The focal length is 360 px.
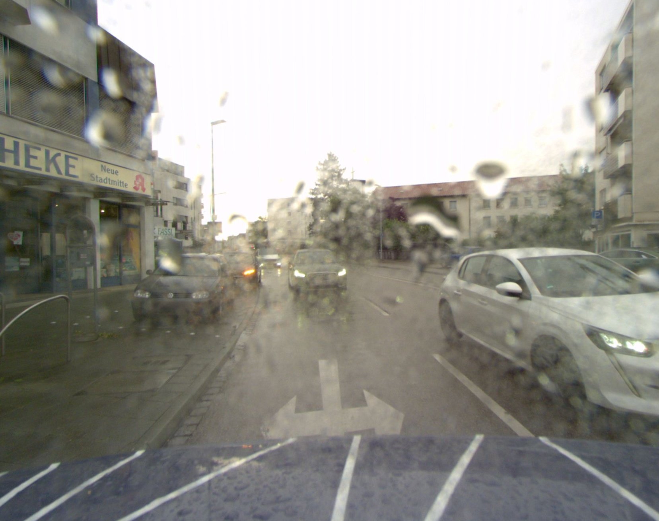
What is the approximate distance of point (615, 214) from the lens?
19.5 metres

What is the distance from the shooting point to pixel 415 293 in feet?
39.2

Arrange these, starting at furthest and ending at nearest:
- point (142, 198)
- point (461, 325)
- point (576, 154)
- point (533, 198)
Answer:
point (533, 198)
point (576, 154)
point (142, 198)
point (461, 325)

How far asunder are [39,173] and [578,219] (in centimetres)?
3604

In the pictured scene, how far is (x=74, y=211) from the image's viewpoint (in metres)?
15.5

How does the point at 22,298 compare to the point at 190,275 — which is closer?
the point at 190,275

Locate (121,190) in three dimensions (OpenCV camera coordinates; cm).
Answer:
(-736, -251, 1361)

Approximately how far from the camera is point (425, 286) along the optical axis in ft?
45.1

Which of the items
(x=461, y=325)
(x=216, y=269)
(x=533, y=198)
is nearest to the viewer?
(x=461, y=325)

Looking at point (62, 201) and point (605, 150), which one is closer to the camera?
point (62, 201)

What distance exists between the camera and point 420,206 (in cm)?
5633

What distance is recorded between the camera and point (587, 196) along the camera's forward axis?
30889 millimetres

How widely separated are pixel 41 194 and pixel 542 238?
35844mm

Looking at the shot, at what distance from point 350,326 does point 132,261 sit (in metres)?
11.2

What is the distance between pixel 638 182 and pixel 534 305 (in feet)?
64.4

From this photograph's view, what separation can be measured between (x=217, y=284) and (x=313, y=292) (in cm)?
352

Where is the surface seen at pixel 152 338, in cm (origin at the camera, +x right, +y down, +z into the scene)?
(-329, 145, 715)

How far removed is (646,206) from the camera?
16917 millimetres

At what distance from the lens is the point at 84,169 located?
12.2m

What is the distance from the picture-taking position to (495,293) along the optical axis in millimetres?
4377

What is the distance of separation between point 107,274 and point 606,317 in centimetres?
1478

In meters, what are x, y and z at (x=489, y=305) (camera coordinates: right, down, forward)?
(1.98, 0.55, 4.29)
